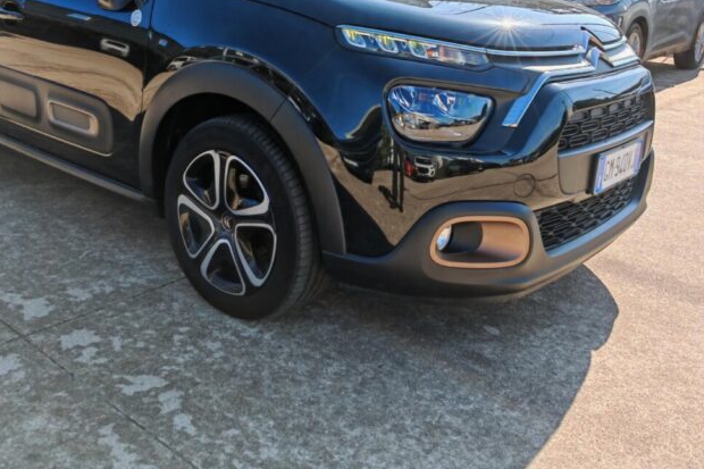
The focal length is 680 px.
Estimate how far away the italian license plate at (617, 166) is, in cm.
198.5
